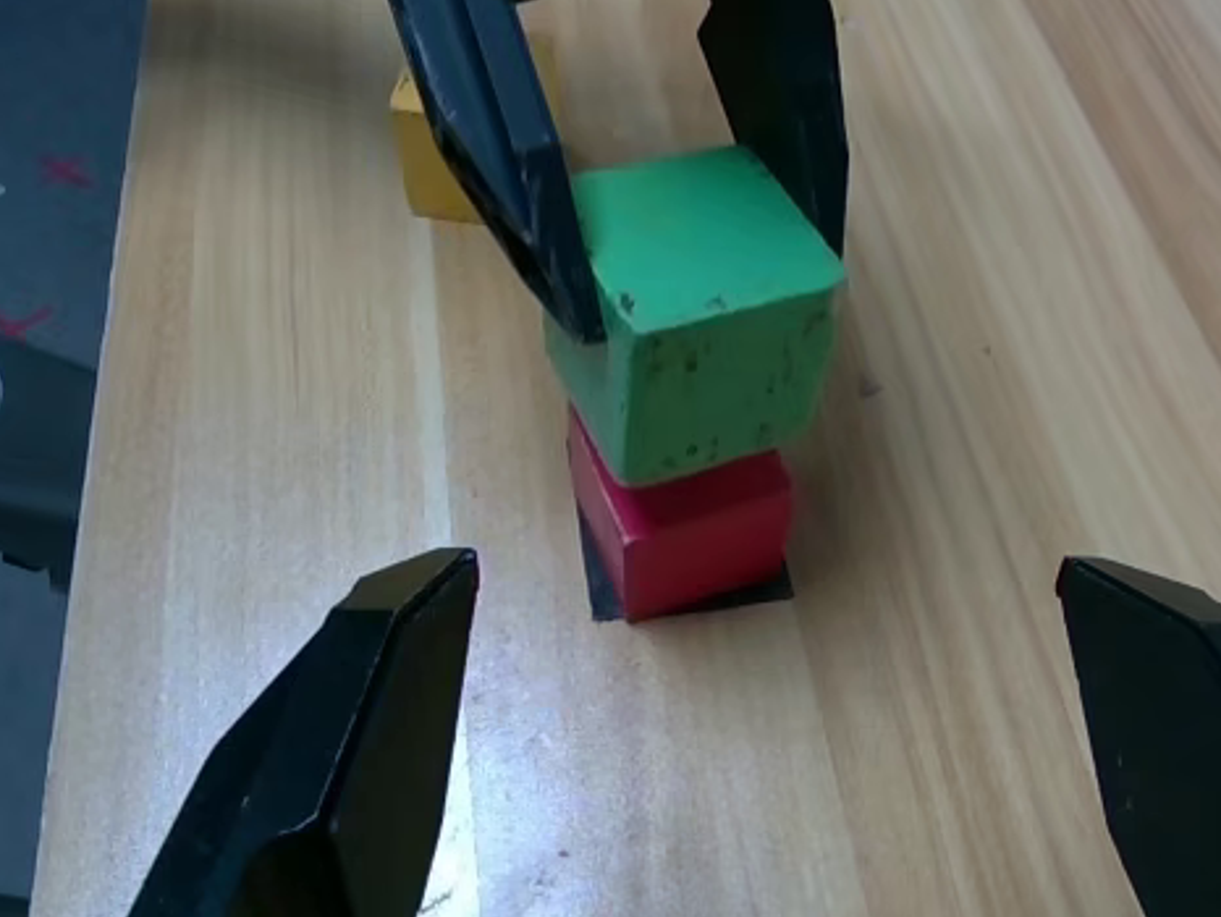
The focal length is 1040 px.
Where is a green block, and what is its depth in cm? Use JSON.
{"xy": [716, 276], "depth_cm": 17.9}
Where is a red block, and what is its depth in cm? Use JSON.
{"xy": [682, 541], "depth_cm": 22.4}
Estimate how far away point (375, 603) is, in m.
0.11
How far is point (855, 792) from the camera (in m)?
0.23
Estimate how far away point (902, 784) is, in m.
0.23
